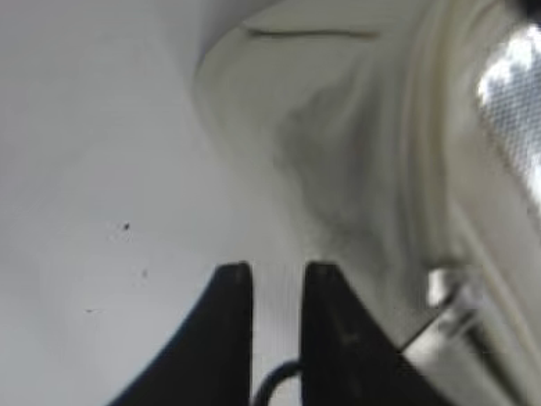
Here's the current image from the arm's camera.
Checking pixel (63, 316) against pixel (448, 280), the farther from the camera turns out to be pixel (63, 316).
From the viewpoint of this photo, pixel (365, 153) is thirteen centimetres away.
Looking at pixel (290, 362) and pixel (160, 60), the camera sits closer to pixel (160, 60).
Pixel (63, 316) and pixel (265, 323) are eight centimetres apart.
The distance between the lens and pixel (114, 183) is twenty-four centimetres.
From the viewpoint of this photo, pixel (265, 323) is twenty-seven centimetres away.
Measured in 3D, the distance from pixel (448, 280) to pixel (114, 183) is fourteen centimetres.
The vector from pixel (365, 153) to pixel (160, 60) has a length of twelve centimetres.
